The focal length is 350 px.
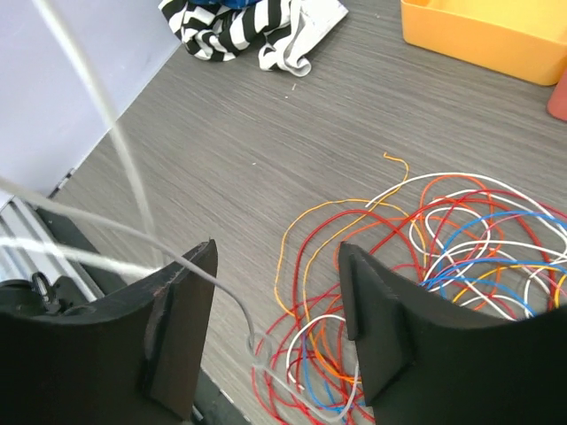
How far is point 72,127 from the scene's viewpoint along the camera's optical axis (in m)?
0.573

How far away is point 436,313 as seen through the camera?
0.075 m

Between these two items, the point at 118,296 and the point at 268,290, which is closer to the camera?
the point at 118,296

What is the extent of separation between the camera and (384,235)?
1.147 ft

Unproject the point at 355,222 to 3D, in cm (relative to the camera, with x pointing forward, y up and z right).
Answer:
(36.5, -1.1, 7.4)

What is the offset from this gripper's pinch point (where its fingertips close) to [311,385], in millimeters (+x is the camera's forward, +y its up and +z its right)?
(172, -144, 28)

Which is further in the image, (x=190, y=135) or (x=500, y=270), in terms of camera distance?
(x=190, y=135)

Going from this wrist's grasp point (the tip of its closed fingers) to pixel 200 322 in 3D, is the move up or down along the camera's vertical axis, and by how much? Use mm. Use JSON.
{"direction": "down", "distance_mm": 20}

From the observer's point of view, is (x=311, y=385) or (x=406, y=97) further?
(x=406, y=97)

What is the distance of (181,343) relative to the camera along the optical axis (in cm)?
9.8

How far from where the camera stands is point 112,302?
0.083 metres

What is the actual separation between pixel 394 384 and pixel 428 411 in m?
0.013

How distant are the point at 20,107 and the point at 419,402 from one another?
2.090 feet

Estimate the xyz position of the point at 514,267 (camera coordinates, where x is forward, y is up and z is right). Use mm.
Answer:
(299, -49, 200)

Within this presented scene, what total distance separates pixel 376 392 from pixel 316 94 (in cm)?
40.0

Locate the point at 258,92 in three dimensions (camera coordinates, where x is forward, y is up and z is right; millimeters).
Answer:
(476, 164, -37)

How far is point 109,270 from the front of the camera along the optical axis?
0.452m

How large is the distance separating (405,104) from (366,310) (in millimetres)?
345

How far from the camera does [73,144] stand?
0.587 meters

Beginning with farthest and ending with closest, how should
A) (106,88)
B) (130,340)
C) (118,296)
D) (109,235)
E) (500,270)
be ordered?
1. (106,88)
2. (109,235)
3. (500,270)
4. (118,296)
5. (130,340)

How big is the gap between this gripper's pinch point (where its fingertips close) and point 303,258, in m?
0.223

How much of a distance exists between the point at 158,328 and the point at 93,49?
1.982 feet

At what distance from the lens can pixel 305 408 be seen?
316mm

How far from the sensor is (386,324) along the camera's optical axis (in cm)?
8.7

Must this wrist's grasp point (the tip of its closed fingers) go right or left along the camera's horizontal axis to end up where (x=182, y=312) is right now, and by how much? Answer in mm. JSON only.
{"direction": "left", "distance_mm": 26}

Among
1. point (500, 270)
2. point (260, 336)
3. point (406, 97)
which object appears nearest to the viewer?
point (500, 270)

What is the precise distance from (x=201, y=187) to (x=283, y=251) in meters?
0.148
